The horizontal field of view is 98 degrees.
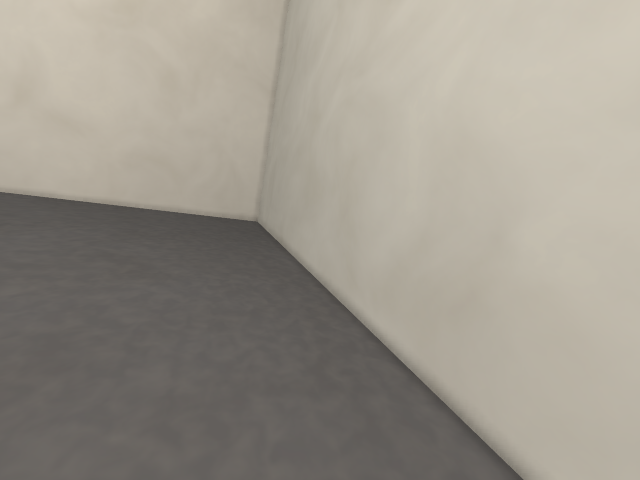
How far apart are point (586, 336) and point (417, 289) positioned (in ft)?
1.011

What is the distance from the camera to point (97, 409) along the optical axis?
0.409m

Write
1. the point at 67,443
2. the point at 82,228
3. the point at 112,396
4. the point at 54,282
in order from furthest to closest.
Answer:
the point at 82,228 → the point at 54,282 → the point at 112,396 → the point at 67,443

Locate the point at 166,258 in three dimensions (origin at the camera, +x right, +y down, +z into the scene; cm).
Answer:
(-59.7, 7.2, 107.5)

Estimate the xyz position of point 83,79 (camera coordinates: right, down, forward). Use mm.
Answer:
(-1438, -976, 1680)

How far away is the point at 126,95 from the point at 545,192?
225.8 centimetres

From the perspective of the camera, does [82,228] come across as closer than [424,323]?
No

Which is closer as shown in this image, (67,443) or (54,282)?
(67,443)

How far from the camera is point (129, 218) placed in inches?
62.99

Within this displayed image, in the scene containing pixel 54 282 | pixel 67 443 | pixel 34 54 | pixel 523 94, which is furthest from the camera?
pixel 34 54

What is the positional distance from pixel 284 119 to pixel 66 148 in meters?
1.372

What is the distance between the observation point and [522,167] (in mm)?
465

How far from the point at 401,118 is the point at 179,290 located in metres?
0.812

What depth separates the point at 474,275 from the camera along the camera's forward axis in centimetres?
52.6

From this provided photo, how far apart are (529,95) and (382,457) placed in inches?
24.78

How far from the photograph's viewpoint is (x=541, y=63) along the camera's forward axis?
1.486ft

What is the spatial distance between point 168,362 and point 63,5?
221.7 centimetres

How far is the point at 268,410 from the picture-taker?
0.463 meters

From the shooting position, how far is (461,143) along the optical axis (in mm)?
578

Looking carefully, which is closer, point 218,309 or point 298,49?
point 218,309

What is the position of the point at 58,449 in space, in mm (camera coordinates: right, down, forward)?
(-328, 263, 347)

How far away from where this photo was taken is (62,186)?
1.765 m

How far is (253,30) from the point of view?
1965 mm
